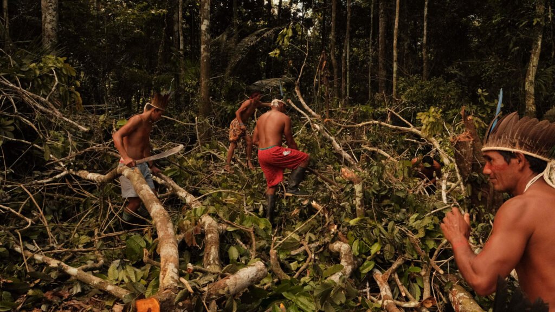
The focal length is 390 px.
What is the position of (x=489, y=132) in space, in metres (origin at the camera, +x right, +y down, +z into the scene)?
(1.04, -0.12, 1.91)

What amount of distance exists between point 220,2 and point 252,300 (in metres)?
16.4

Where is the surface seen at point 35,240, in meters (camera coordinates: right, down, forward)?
(-2.57, 0.90, 4.14)

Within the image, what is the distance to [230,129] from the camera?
713 cm

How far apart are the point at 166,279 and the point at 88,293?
4.76 ft

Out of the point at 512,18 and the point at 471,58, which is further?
the point at 471,58

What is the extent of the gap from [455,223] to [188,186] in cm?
406

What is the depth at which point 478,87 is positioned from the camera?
12695 mm

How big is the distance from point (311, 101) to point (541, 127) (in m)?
10.6

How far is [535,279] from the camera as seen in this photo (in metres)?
1.69

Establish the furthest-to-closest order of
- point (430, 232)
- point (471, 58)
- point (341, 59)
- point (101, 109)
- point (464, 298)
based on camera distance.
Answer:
point (341, 59) > point (471, 58) > point (101, 109) > point (430, 232) > point (464, 298)

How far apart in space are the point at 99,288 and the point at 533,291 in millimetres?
2815

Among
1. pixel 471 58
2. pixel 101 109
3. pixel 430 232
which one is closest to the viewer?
pixel 430 232

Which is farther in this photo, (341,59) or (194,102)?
(341,59)

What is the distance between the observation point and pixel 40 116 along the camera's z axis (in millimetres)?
5078

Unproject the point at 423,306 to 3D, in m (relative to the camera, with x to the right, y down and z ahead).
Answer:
(1.10, 1.14, 2.94)

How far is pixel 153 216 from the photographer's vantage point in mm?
3119

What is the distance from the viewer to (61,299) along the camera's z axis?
3260mm

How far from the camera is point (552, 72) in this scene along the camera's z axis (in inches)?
379

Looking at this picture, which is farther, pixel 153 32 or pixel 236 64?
pixel 153 32

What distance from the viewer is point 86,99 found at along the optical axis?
10422mm

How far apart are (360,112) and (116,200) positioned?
599cm

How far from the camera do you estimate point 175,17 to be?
49.0 feet
